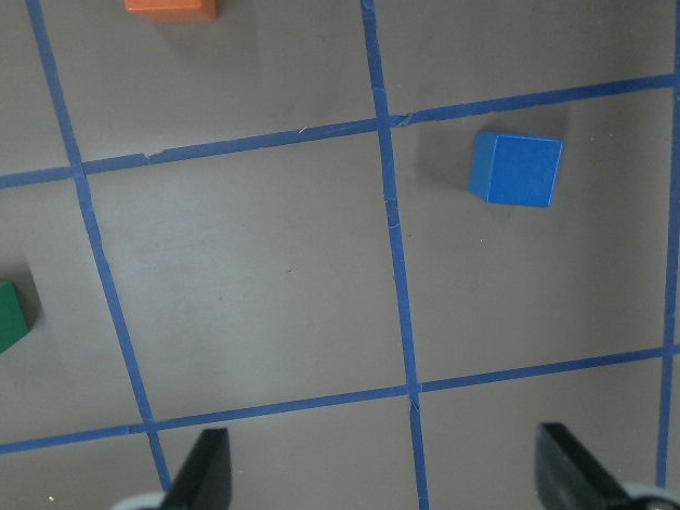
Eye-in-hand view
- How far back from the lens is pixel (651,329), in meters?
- 0.453 meters
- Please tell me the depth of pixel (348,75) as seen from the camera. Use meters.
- 0.386 meters
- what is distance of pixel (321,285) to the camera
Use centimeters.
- 43.3 centimeters
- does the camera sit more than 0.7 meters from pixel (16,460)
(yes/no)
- no
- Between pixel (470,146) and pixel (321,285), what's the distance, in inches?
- 6.6 inches
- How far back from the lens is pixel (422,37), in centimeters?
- 38.0 centimeters
